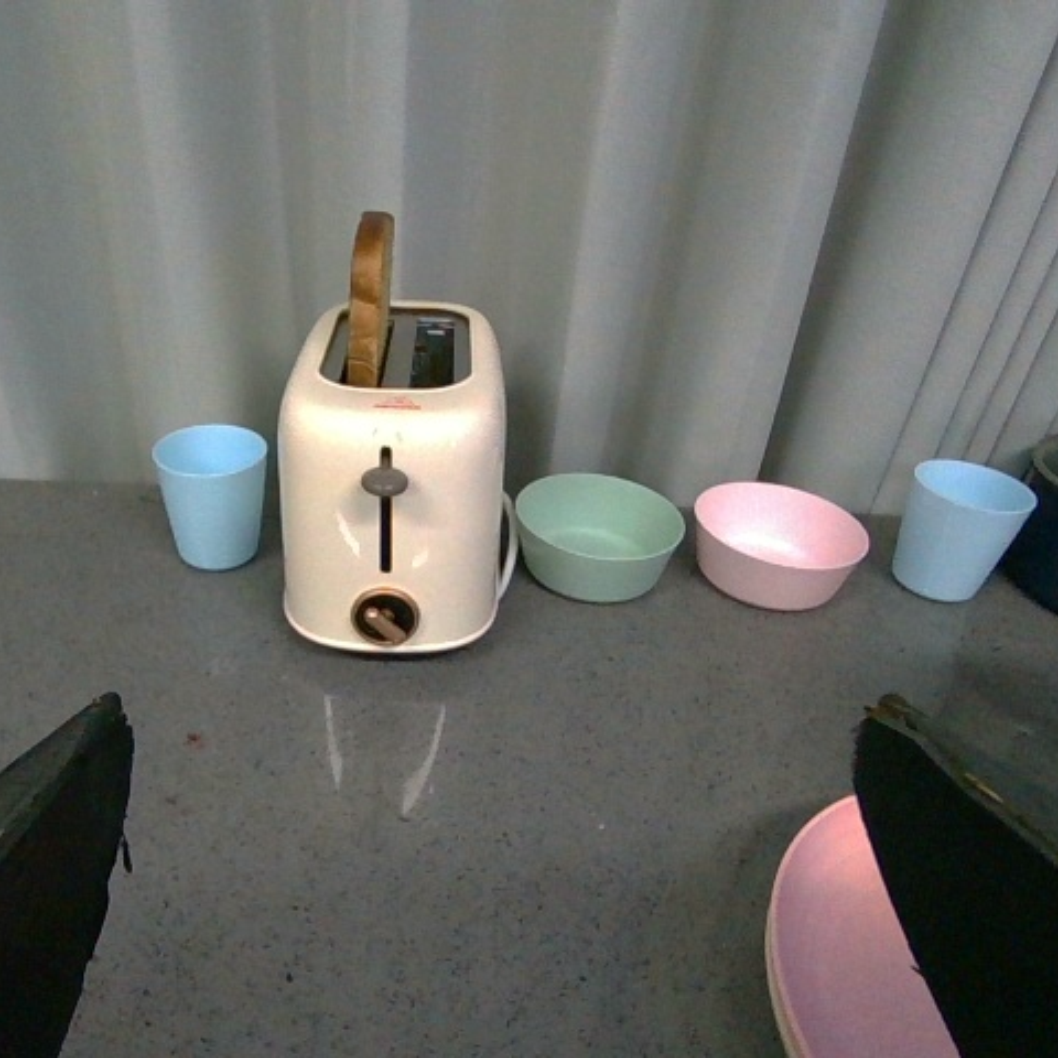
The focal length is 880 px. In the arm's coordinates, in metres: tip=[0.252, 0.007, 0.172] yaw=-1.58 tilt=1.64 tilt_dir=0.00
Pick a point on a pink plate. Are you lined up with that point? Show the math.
Pink plate: pixel (816, 981)
Spot straight below the gripper: below the image
Error right in the image ≈ 0.165 m
Error up in the image ≈ 0.161 m
Image right, in the arm's axes = (cos(yaw), sin(yaw)) = (cos(-1.58), sin(-1.58)) = (-0.009, -1.000)
Image up, in the arm's axes = (-sin(yaw), cos(yaw)) = (1.000, -0.009)
Move = error right × image right + error up × image up = 0.165 × (-0.009, -1.000) + 0.161 × (1.000, -0.009) = (0.160, -0.166) m
New position = tip + move = (0.252, 0.007) + (0.160, -0.166) = (0.412, -0.159) m
Distance to move = √(0.160² + (-0.166)²) = 0.231 m
Lined up (within 0.02 m)? 0.231 ≥ 0.02, so no
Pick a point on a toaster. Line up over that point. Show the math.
Toaster: pixel (391, 463)
Spot straight below the gripper: below the image
Error right in the image ≈ -0.017 m
Error up in the image ≈ 0.348 m
Image right, in the arm's axes = (cos(yaw), sin(yaw)) = (cos(-1.58), sin(-1.58)) = (-0.009, -1.000)
Image up, in the arm's axes = (-sin(yaw), cos(yaw)) = (1.000, -0.009)
Move = error right × image right + error up × image up = -0.017 × (-0.009, -1.000) + 0.348 × (1.000, -0.009) = (0.348, 0.014) m
New position = tip + move = (0.252, 0.007) + (0.348, 0.014) = (0.600, 0.021) m
Distance to move = √(0.348² + 0.014²) = 0.348 m
Lined up already (within 0.02 m)? 0.348 ≥ 0.02, so no
